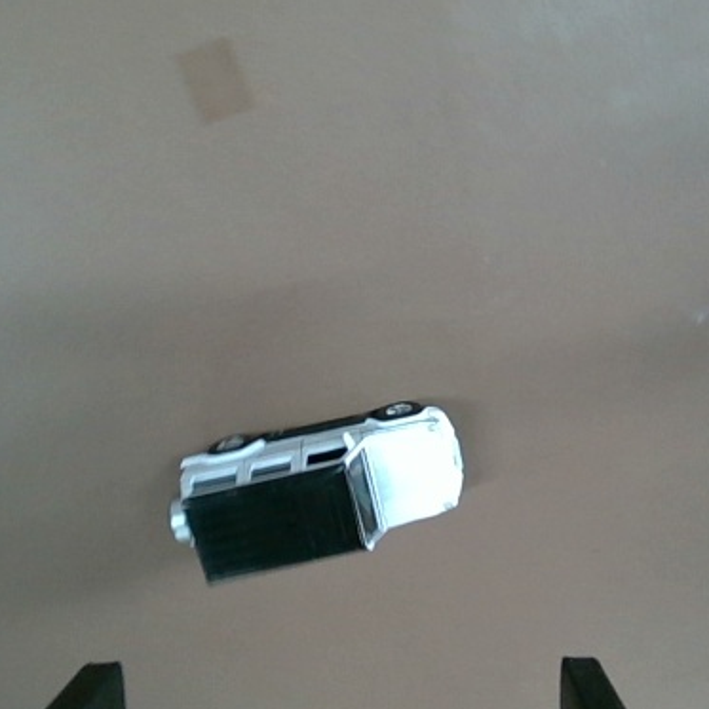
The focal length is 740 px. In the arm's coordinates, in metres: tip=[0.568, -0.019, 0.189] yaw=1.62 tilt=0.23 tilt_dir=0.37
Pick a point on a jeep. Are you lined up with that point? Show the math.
Jeep: pixel (318, 497)
Going straight down, the gripper lands at: (340, 402)
Offset right in the image: about -0.011 m
Offset up in the image: about -0.026 m
Image right, in the arm's axes = (cos(yaw), sin(yaw)) = (cos(1.62), sin(1.62)) = (-0.049, 0.999)
Image up, in the arm's axes = (-sin(yaw), cos(yaw)) = (-0.999, -0.049)
Move = offset right * image right + offset up * image up = -0.011 * (-0.049, 0.999) + (-0.026) * (-0.999, -0.049) = (0.027, -0.010) m
New position = tip + move = (0.568, -0.019) + (0.027, -0.010) = (0.595, -0.029) m
Length of the move = sqrt(0.027^2 + (-0.010)^2) = 0.029 m
Lined up (within 0.02 m)? 0.029 >= 0.02, so no
